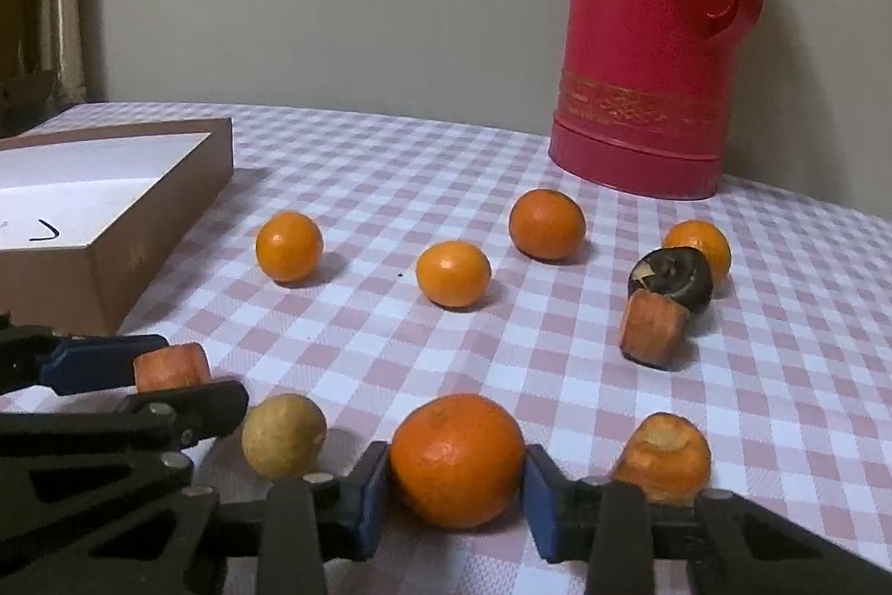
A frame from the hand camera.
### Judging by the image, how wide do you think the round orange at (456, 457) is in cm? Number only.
4

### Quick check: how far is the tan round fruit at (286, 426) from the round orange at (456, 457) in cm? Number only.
5

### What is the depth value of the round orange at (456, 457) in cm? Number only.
14

